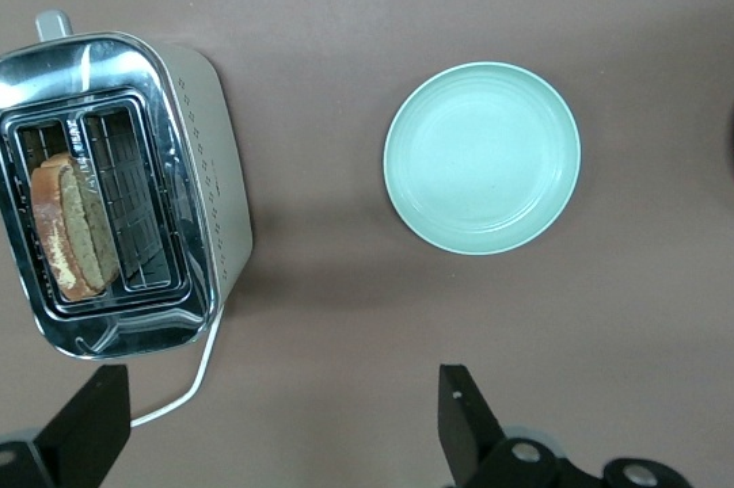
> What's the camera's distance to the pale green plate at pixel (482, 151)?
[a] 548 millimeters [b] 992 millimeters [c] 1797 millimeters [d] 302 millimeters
[a] 548 millimeters
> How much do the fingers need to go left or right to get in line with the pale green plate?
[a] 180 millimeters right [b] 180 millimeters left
[a] 180 millimeters right
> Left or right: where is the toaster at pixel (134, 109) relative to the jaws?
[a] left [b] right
[a] left
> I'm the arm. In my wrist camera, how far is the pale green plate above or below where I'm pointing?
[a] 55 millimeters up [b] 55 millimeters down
[a] 55 millimeters up
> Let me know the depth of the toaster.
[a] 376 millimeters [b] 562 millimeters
[a] 376 millimeters
